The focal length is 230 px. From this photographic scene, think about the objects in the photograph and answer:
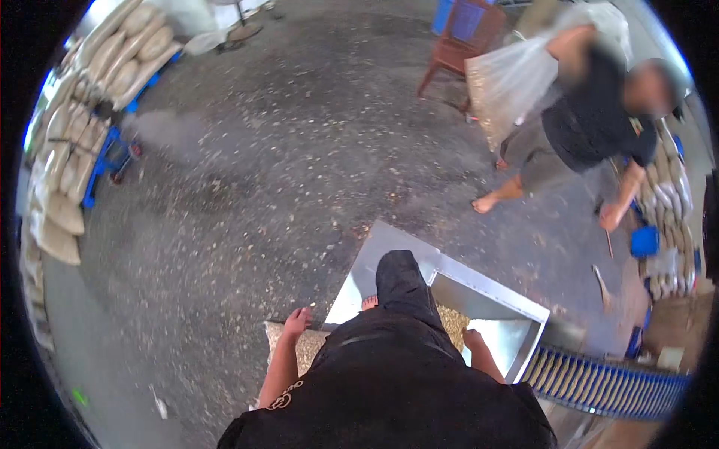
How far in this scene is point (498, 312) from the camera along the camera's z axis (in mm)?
1442

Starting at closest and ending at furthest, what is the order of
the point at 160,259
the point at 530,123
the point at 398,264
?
the point at 398,264 < the point at 530,123 < the point at 160,259

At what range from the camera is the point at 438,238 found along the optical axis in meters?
1.45

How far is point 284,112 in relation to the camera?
145.7 cm

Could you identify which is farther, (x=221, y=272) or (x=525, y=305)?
(x=525, y=305)

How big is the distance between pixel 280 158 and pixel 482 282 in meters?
1.59

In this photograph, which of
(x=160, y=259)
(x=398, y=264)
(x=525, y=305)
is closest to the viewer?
(x=398, y=264)

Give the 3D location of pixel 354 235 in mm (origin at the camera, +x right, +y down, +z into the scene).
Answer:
(-93, 58, 1381)

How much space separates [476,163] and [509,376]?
180.9 cm

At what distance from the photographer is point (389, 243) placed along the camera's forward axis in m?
1.39

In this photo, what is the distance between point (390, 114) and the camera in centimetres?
151.8

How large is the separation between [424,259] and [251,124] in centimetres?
152.5

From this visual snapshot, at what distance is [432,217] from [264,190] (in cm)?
110.8

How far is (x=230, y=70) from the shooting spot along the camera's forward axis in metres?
1.40

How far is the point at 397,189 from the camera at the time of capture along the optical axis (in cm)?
145.3

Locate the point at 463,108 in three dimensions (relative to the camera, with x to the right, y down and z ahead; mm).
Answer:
(748, -935, 1563)

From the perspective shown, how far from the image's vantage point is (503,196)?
1.28m

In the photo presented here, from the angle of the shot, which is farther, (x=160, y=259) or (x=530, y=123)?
(x=160, y=259)

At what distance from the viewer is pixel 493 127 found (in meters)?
0.99

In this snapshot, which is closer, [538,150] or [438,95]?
[538,150]

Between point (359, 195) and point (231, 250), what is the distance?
2.921 feet

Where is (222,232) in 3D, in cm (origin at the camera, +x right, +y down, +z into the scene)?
(-95.1, 4.2, 127.9)

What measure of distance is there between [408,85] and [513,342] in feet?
7.47
